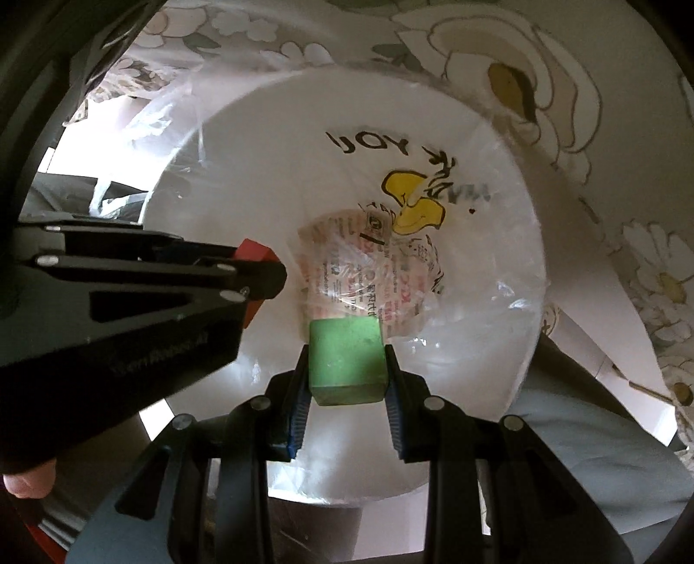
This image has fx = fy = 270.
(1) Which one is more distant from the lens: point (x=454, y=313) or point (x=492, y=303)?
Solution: point (x=454, y=313)
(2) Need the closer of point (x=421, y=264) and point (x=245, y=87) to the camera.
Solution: point (x=245, y=87)
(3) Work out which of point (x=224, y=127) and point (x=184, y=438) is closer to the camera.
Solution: point (x=184, y=438)
